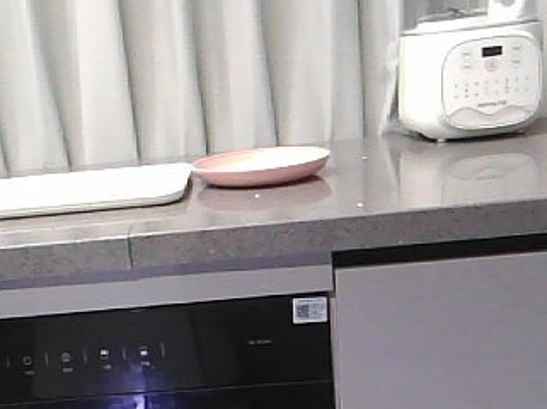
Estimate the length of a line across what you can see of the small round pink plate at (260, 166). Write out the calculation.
True size ≈ 18.0 cm
Opposite edges: (193, 172), (324, 162)
Apparent size = √((324 − 193)² + (172 − 162)²) = 131 px
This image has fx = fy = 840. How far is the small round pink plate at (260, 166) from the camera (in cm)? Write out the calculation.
Depth = focal length × true size ÷ apparent size = 840 × 18.0 ÷ 131 = 115.4 cm
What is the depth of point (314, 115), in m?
1.527
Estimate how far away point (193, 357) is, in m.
1.010
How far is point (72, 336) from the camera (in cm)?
101.0
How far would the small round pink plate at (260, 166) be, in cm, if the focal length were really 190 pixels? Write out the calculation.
Depth = focal length × true size ÷ apparent size = 190 × 18.0 ÷ 131 = 26.1 cm
